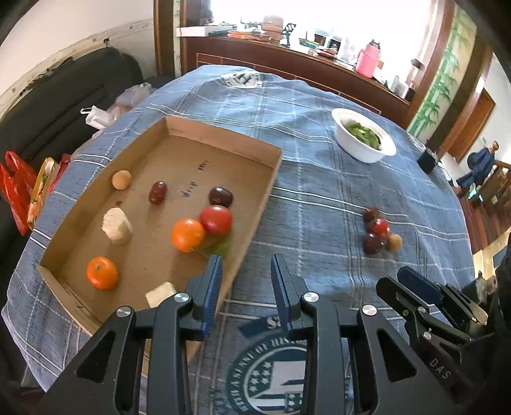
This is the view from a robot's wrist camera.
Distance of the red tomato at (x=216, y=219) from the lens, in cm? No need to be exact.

20cm

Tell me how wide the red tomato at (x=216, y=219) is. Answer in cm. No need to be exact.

4cm

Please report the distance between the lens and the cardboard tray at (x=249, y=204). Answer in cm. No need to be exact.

24cm

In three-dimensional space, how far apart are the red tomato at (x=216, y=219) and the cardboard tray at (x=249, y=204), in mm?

60mm

